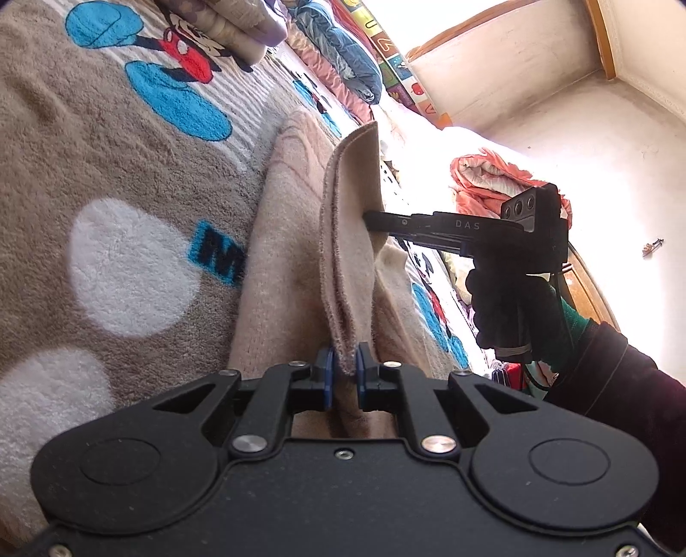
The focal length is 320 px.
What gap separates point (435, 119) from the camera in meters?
1.763

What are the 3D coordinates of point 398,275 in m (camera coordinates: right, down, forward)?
(0.064, -0.001, 0.372)

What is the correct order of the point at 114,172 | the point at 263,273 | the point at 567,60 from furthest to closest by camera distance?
the point at 567,60
the point at 263,273
the point at 114,172

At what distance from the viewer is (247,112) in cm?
29.8

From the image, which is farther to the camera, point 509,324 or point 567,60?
point 567,60

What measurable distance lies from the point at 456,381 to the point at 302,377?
0.049m

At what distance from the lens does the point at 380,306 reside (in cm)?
27.4

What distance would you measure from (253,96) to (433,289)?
52.0cm

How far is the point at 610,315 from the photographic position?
95.2 cm

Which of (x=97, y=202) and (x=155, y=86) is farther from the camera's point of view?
(x=155, y=86)

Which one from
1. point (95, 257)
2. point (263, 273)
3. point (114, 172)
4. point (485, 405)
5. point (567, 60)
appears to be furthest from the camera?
point (567, 60)

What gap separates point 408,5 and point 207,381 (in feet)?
6.404

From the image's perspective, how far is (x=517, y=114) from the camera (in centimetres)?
177.4

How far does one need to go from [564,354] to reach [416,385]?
27.3 cm

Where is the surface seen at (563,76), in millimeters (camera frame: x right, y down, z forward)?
(1565, -1425, 1540)

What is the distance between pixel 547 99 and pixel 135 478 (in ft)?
8.341

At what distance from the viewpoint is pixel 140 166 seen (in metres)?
0.141

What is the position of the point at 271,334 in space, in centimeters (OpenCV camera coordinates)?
(-3.7, 3.0, 15.7)

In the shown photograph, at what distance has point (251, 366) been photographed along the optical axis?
140mm

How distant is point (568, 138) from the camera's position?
1.455m

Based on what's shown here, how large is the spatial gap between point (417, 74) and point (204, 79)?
1.746 metres

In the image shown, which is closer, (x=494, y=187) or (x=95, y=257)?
(x=95, y=257)

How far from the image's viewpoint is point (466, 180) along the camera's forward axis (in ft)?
3.345
